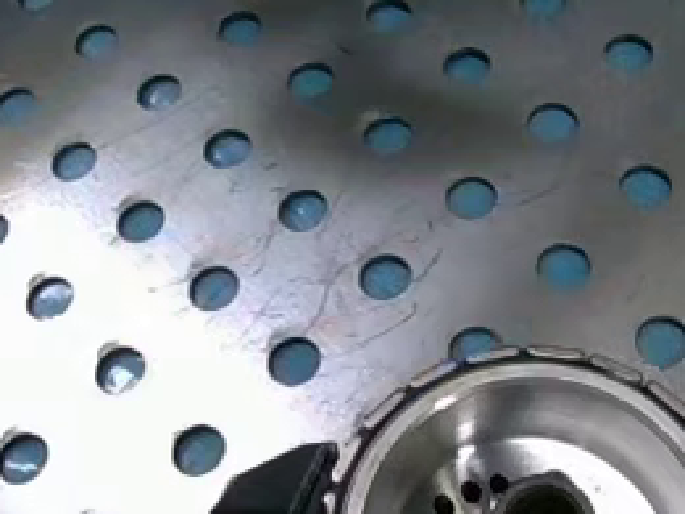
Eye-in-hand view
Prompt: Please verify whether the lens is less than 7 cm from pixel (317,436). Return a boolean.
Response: false

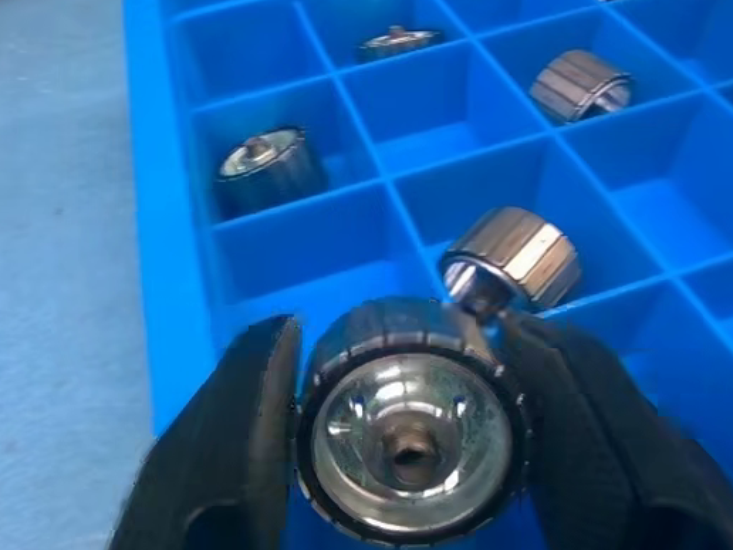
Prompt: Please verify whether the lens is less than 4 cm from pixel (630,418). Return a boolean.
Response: false

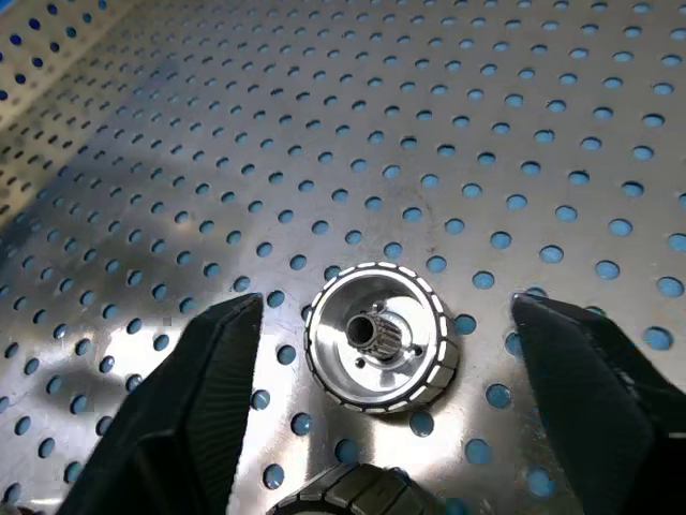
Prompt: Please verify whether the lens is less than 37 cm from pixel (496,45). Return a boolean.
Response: true

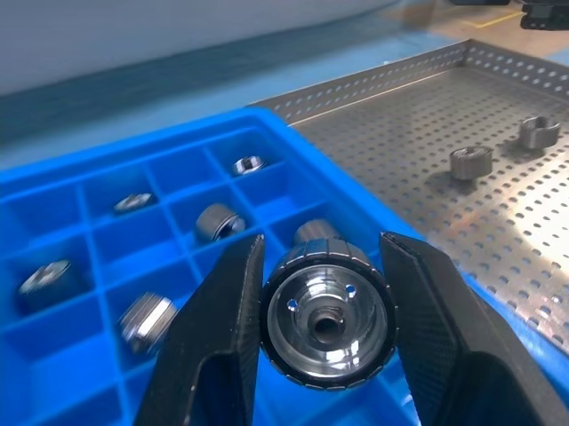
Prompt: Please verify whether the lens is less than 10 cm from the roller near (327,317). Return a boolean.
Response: true

